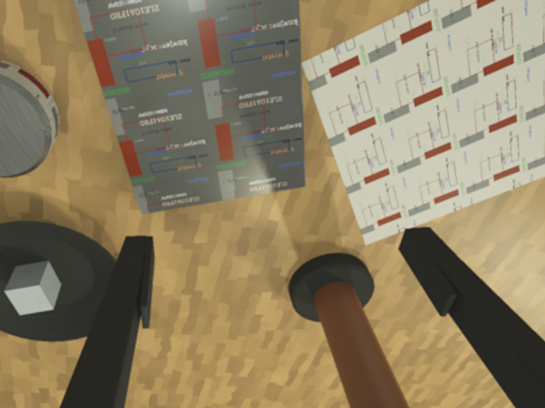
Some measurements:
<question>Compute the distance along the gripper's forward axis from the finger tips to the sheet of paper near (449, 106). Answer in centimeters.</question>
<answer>The sheet of paper near (449, 106): 21.8 centimeters.</answer>
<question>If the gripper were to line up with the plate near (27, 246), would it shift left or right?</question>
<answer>Left, no doubt.</answer>
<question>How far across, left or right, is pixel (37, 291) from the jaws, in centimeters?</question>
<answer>Something like 17.7 centimeters left.</answer>
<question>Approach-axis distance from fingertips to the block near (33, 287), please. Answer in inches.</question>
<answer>Roughly 6.8 inches.</answer>
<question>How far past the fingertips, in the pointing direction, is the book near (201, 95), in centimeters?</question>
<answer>20.4 centimeters from the fingertips.</answer>
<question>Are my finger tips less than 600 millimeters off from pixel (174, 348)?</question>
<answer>yes</answer>
